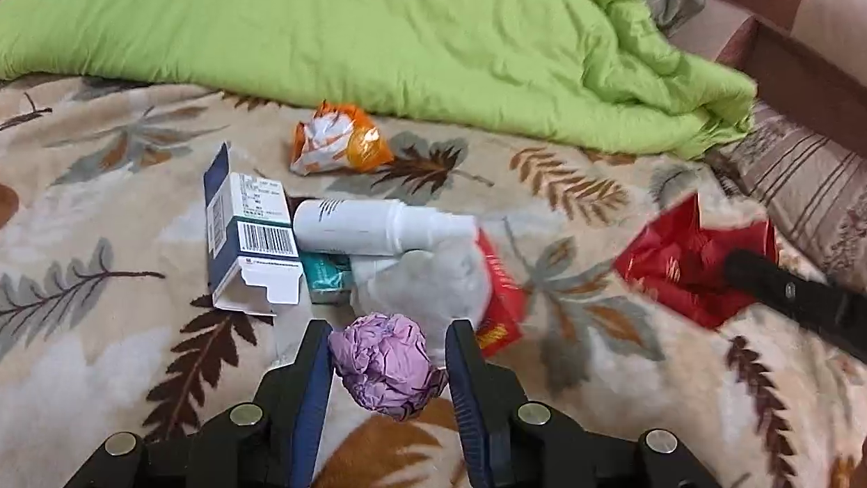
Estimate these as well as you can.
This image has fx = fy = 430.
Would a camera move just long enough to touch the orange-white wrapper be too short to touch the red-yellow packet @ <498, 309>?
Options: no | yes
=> no
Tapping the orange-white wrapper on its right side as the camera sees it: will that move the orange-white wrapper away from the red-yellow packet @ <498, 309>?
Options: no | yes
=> yes
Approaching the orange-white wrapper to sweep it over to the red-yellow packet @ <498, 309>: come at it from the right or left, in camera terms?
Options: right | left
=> left
